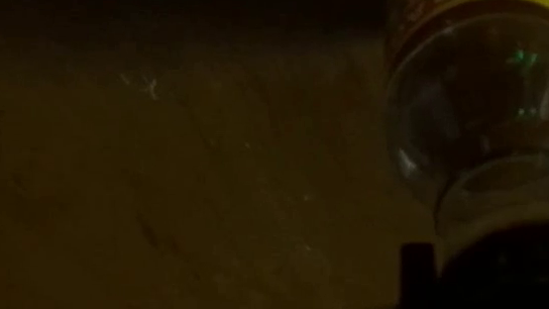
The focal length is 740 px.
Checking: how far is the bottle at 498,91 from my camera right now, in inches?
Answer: The depth is 6.9 in.
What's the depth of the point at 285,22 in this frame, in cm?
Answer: Close to 31.7 cm.
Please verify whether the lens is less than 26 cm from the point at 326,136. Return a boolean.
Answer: false
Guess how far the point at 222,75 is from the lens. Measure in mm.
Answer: Depth: 336 mm.
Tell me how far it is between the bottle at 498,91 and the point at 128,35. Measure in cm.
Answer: Roughly 19.9 cm in a straight line.
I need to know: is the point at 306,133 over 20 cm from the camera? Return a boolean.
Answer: true
